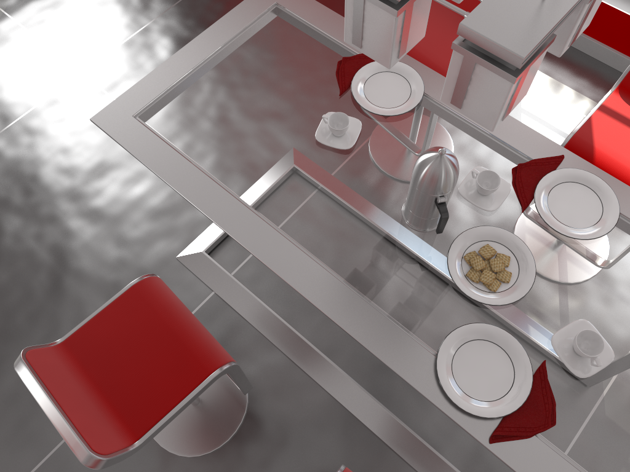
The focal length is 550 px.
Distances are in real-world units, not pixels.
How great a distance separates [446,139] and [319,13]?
626 millimetres

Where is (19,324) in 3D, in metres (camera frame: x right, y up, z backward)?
(-1.29, -0.39, -2.38)

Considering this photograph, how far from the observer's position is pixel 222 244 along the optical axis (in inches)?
99.4

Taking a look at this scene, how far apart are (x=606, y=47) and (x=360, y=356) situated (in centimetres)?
211

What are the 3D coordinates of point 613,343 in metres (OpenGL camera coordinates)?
(0.69, -0.25, -1.27)

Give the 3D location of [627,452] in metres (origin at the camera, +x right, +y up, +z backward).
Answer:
(0.66, -0.46, -1.16)

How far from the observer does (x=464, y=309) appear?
1.31 meters

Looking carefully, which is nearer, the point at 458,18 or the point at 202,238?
the point at 458,18

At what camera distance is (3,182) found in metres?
2.72

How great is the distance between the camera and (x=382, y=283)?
1350 millimetres

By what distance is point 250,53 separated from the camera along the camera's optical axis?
171 cm

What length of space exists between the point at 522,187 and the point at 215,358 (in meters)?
0.97

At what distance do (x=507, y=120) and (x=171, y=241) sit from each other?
5.26 ft

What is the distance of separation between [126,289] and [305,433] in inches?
37.6

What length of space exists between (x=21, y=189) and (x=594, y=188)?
8.28 ft

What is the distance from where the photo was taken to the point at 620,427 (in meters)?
1.18

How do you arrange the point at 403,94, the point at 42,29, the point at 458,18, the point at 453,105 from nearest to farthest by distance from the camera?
1. the point at 453,105
2. the point at 403,94
3. the point at 458,18
4. the point at 42,29

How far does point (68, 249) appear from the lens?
2539 millimetres

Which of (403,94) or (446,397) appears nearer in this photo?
(446,397)

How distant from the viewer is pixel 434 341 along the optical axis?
4.20 feet

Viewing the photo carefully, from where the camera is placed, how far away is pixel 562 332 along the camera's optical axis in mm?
1268

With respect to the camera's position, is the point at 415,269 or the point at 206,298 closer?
the point at 415,269

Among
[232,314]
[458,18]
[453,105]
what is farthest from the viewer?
[232,314]
